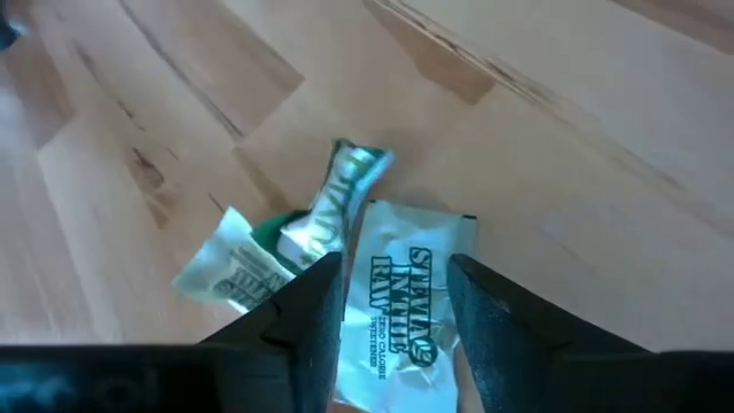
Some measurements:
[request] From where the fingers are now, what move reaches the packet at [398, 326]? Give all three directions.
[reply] 0 cm left, 1 cm down, 1 cm back.
